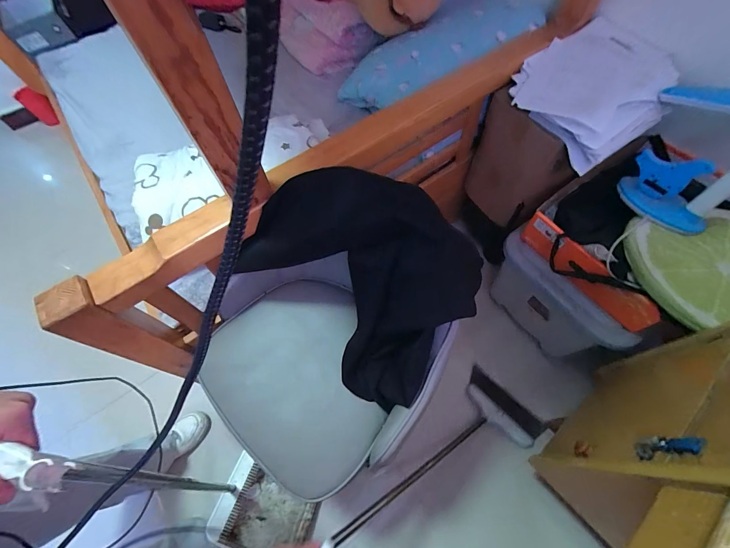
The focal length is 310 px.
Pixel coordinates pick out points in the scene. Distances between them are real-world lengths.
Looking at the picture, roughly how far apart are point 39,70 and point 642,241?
99.40 inches

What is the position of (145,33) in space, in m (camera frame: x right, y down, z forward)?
(-0.238, -0.260, 0.341)

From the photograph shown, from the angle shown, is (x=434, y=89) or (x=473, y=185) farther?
(x=473, y=185)

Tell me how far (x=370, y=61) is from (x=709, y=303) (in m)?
1.15

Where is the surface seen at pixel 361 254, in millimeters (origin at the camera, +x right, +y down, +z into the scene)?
(-6, -32, 524)

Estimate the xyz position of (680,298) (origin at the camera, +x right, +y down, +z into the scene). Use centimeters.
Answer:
(63.1, 4.9, 63.0)

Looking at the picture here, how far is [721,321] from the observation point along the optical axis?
0.60 m

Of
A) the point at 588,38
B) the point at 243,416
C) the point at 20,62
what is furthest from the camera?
the point at 20,62

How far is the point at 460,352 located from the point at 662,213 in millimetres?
645

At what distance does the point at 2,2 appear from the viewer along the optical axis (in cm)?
151.9

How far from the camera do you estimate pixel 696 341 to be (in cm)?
60.8

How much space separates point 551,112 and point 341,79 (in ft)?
3.03

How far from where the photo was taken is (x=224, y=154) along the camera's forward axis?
492 millimetres

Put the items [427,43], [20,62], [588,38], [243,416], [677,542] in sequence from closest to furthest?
[677,542]
[243,416]
[588,38]
[427,43]
[20,62]

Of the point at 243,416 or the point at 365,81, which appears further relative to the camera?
the point at 365,81

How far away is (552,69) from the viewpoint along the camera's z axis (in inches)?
31.50

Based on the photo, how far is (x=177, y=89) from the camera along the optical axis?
397 millimetres

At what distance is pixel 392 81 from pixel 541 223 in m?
0.66

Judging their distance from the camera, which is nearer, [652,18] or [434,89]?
[434,89]

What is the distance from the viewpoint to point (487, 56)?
77.2 cm

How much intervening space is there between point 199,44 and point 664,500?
80.8 cm

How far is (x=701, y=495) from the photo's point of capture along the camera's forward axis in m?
0.37

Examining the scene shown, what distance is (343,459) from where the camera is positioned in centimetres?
58.4
